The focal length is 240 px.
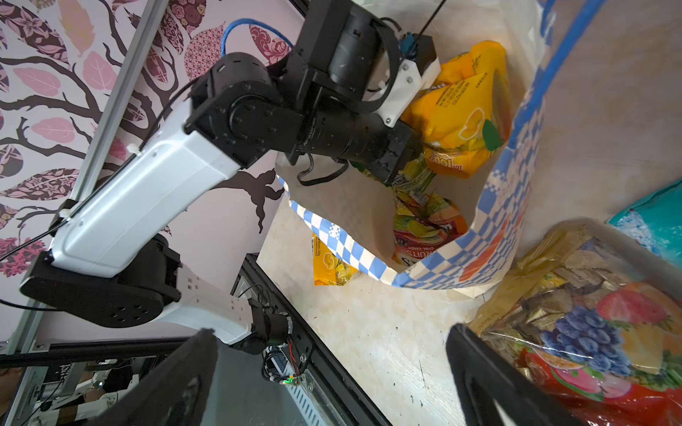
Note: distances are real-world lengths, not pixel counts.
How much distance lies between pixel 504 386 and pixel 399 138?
0.242 meters

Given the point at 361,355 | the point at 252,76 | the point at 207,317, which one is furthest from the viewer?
the point at 361,355

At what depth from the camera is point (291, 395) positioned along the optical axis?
1.699 ft

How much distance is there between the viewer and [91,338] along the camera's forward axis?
592 millimetres

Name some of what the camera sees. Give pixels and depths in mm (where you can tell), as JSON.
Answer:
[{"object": "blue-and-white checked paper bag", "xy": [498, 235], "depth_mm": 174}, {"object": "teal packet", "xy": [657, 221]}, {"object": "fruit-candy packet", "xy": [424, 229], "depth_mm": 375}]

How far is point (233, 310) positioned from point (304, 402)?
0.245 m

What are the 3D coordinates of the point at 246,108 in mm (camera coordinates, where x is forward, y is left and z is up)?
(188, 67, 70)

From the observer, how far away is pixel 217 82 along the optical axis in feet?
0.630

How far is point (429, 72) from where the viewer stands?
9.98 inches

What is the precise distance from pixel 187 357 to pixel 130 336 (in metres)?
0.808

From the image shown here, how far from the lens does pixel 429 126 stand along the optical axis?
0.269m

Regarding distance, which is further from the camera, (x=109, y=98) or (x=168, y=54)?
(x=168, y=54)

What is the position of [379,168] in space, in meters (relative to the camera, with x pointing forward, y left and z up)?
(0.293, -0.058, 0.041)

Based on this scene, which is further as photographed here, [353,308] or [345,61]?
[353,308]

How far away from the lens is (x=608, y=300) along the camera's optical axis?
0.220 metres

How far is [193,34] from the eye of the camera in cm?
56.1

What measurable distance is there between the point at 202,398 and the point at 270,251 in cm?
65.7

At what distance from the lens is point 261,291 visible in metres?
0.678
